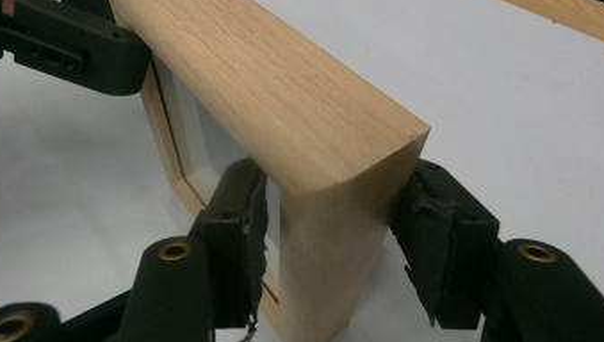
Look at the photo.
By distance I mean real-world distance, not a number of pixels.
Checking: how far is the point at x=378, y=120 from the point at x=544, y=34? Reply in plain English.
The distance is about 296 millimeters.
Find the distance between the point at x=307, y=146 and the point at x=478, y=2. Reply in plain English.
My estimate is 326 millimeters.
Between the point at x=259, y=22 and the point at x=223, y=298, how far is it? Reply in plain English.
approx 66 millimeters
